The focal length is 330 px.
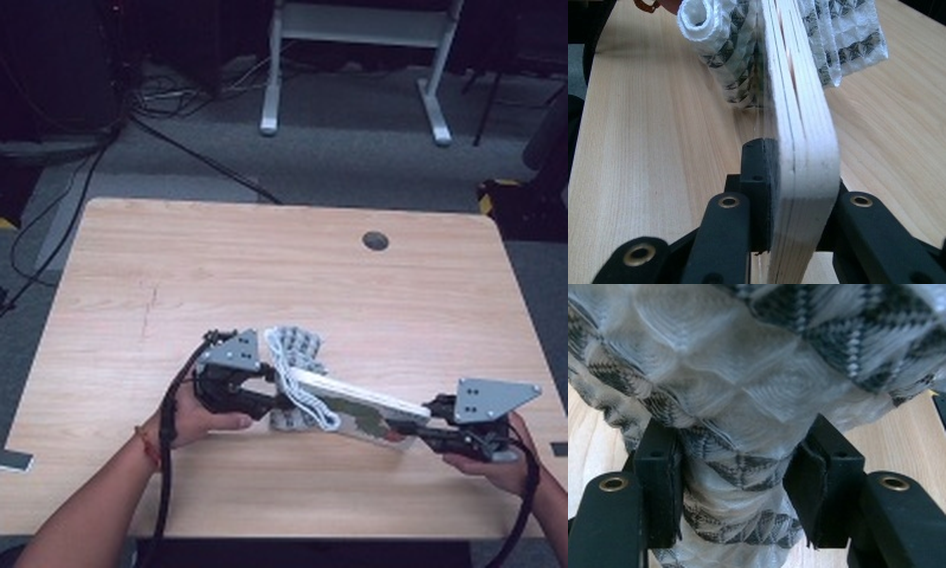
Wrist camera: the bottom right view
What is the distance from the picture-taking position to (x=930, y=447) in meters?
0.25

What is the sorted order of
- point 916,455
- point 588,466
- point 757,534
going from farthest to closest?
point 916,455 → point 588,466 → point 757,534

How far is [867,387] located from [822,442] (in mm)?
27

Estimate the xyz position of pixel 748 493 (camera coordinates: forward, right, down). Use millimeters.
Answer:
(86, -2, 18)

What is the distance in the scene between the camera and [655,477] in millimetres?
72

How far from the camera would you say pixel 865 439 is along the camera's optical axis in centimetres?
24.5

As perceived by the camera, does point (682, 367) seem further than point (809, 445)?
No

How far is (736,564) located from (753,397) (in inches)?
2.54

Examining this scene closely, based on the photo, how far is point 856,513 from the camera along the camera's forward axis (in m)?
0.08

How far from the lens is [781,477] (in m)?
0.09

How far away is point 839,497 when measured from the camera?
7.9 centimetres

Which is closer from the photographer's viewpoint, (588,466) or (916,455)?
(588,466)

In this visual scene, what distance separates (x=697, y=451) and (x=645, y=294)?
0.04 m

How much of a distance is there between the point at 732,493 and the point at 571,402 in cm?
18.4

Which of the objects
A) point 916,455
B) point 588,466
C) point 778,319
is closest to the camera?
point 778,319

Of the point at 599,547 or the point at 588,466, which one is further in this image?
the point at 588,466

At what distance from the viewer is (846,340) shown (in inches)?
2.10

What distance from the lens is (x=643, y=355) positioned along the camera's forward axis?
0.06m

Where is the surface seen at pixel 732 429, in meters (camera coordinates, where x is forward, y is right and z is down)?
(0.070, -0.006, 0.001)

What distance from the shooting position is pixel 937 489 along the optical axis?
22.5 centimetres

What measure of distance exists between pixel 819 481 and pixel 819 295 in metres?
0.04

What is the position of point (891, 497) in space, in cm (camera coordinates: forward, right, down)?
(7.1, 2.8, 1.5)
